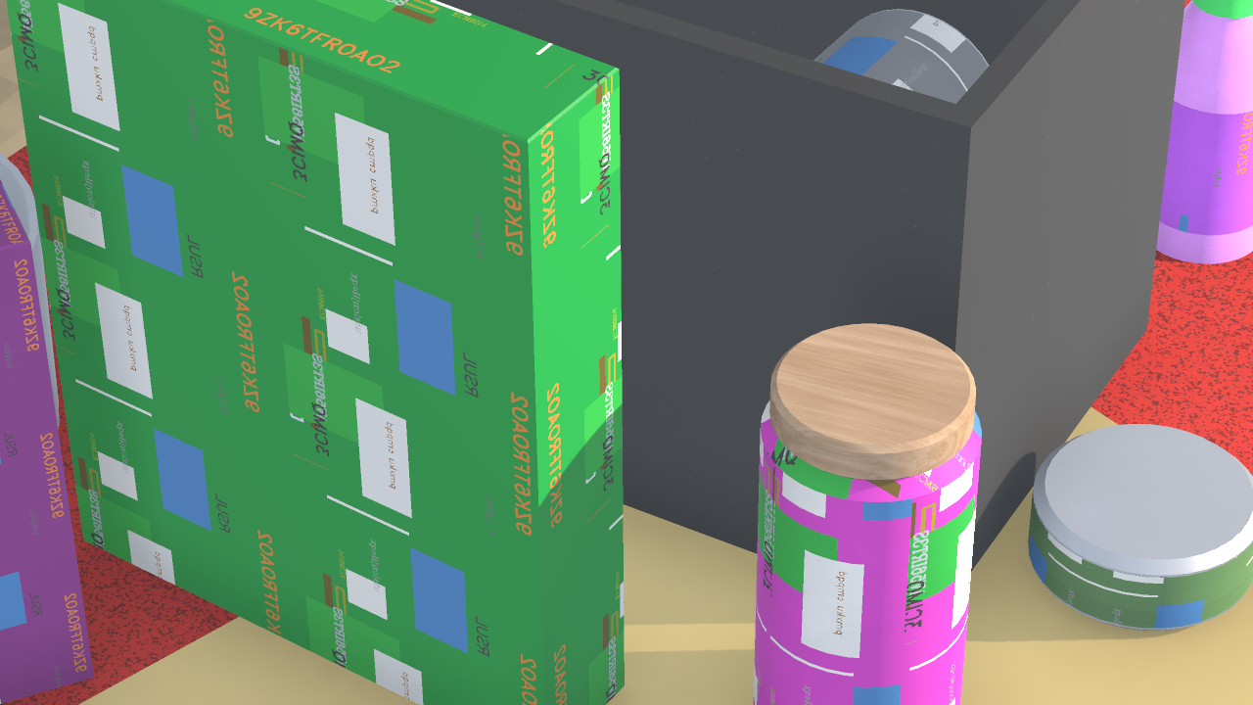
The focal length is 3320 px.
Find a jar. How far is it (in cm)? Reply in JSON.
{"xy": [865, 521], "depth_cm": 107.7}
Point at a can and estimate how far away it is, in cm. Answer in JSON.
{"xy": [1143, 527], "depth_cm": 121.1}
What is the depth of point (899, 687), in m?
1.126
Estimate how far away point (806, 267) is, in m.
1.159
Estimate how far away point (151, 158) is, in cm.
111.0
